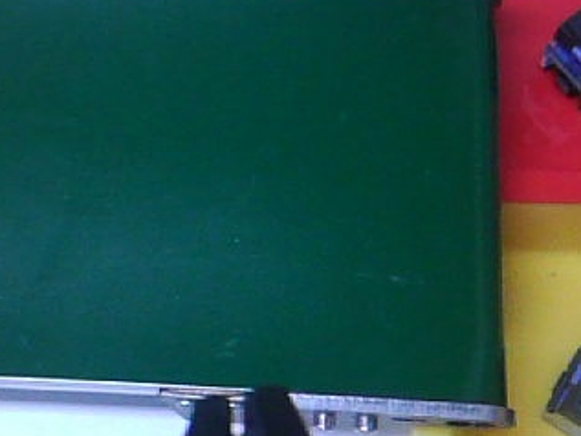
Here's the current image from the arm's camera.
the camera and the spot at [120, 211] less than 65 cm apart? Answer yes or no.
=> Yes
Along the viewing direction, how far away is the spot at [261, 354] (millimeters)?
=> I'd say 293 mm.
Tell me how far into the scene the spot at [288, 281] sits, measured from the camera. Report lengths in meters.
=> About 0.300 m from the camera.
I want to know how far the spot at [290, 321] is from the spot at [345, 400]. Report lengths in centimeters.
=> Just about 3.1 cm.
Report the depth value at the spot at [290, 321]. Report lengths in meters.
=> About 0.296 m from the camera.
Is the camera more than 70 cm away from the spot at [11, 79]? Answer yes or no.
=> No
